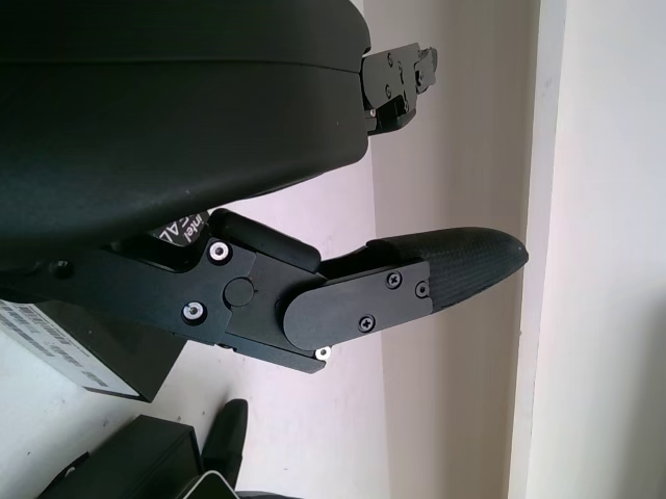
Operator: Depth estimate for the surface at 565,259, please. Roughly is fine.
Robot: Maybe 21 in.
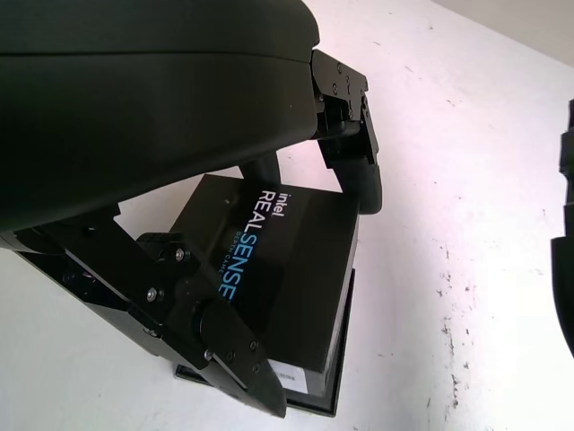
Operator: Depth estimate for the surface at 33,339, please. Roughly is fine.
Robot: Maybe 8 in.
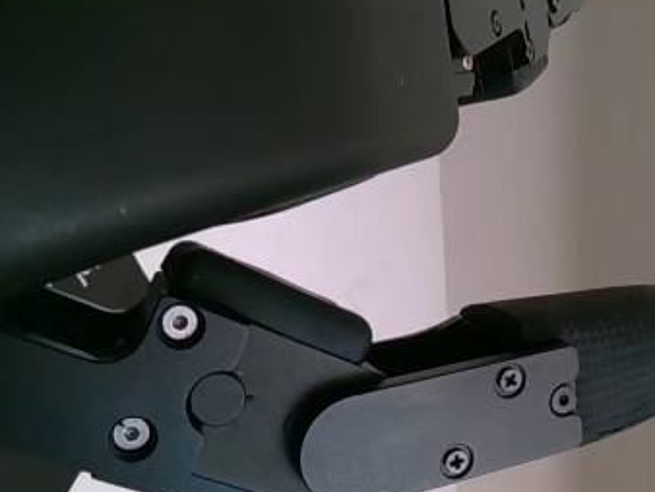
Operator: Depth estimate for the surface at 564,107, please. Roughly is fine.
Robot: Maybe 20 in.
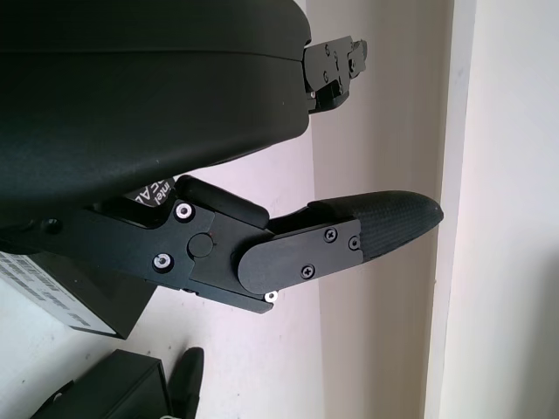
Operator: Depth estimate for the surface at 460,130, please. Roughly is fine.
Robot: Maybe 18 in.
